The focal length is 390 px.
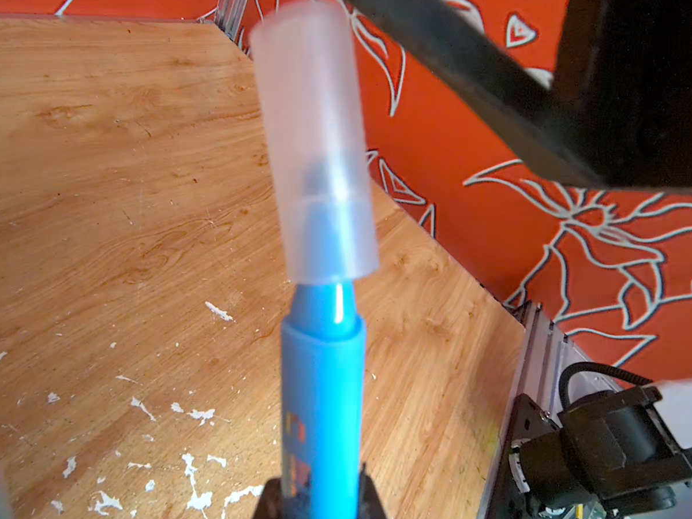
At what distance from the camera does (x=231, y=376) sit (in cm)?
31.4

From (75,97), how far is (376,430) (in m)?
0.457

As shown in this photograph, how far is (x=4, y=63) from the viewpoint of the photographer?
38.1cm

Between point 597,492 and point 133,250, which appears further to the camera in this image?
point 597,492

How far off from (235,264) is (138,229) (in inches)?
3.76

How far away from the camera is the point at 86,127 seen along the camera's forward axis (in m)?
0.390

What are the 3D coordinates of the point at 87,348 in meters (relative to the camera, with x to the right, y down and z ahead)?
(-0.191, 0.061, 0.265)

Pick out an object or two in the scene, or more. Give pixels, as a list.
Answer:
- blue pen (322, 410)
- translucent cap (314, 142)

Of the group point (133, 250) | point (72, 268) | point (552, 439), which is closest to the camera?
point (72, 268)

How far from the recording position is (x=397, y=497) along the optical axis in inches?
13.08

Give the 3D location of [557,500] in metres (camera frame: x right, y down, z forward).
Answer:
(0.204, 0.222, 0.392)

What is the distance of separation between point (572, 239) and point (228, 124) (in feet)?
1.758

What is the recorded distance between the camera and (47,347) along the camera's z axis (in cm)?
25.0

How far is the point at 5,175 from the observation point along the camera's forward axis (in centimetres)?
30.9

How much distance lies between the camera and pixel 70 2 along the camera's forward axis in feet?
1.594

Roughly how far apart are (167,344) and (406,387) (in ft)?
0.802

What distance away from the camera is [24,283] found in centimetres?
26.7

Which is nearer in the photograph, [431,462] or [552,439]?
[431,462]
